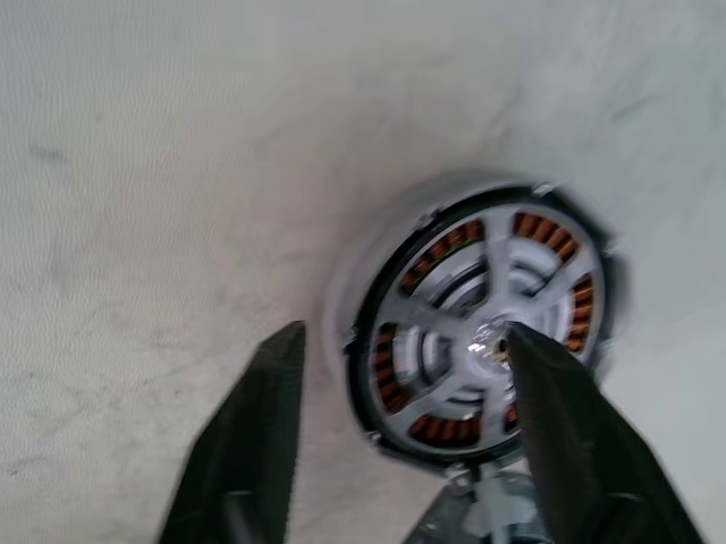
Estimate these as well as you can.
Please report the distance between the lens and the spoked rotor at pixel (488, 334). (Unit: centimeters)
Depth: 12.2 centimeters.

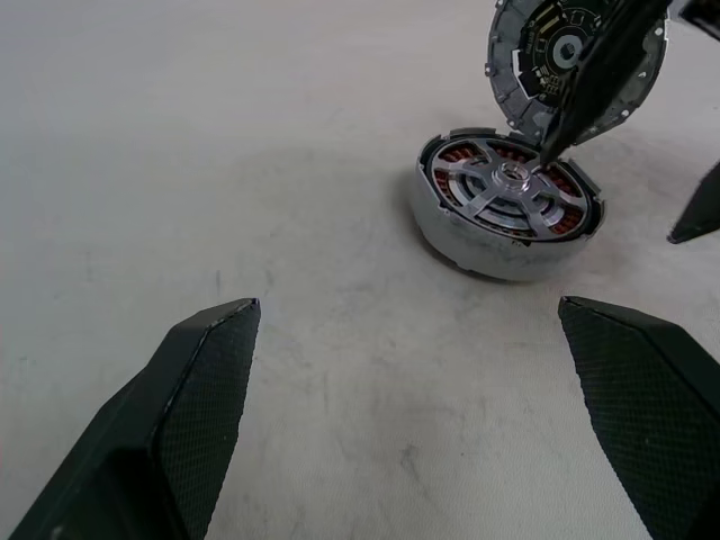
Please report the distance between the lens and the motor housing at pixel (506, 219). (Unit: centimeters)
Depth: 20.1 centimeters.

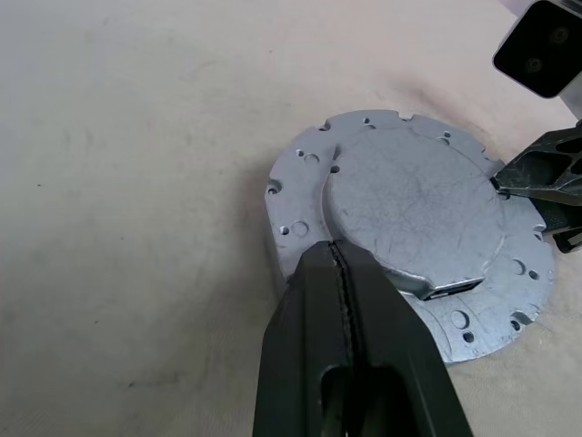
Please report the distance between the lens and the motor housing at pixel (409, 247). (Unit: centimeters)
Depth: 10.5 centimeters.

